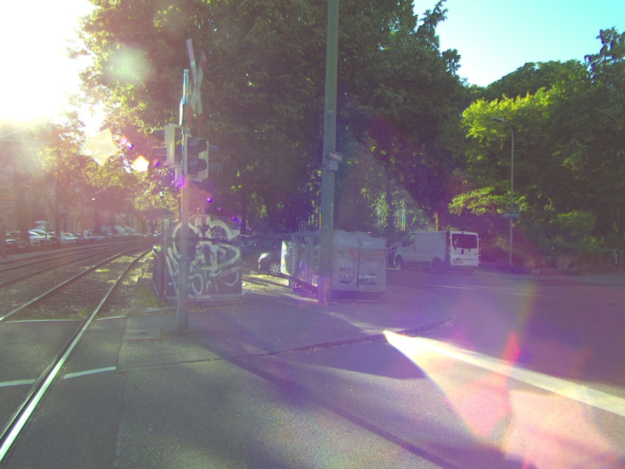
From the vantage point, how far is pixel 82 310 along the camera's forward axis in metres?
8.19

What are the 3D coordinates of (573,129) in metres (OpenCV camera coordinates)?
(15.19, -5.94, 28.95)

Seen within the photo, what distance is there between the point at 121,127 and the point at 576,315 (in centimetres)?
2294

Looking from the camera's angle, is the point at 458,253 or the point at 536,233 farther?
the point at 536,233

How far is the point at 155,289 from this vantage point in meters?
10.2

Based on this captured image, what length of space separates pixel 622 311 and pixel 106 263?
18.9 metres

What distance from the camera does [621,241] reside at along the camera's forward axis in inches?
1234

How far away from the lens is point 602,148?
95.7 feet

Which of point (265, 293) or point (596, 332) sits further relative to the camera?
point (265, 293)

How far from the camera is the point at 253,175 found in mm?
35639

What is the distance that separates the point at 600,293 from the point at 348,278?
7.47m

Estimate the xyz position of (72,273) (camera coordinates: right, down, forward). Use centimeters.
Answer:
(-820, 128, 1492)

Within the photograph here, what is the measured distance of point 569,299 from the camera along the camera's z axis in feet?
38.9

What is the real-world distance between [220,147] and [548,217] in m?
21.6

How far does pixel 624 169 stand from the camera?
90.4ft

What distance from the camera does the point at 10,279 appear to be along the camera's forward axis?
12904 millimetres

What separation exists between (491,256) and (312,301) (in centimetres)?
1770

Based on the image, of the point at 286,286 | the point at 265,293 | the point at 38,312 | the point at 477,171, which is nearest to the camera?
the point at 38,312

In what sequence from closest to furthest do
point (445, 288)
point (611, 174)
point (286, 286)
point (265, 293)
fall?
point (265, 293) → point (286, 286) → point (445, 288) → point (611, 174)

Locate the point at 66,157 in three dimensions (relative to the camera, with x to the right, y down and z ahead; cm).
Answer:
(-2202, -660, 3906)

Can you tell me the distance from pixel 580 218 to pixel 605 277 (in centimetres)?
862

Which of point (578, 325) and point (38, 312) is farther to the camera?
point (578, 325)

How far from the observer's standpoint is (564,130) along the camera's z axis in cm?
3310
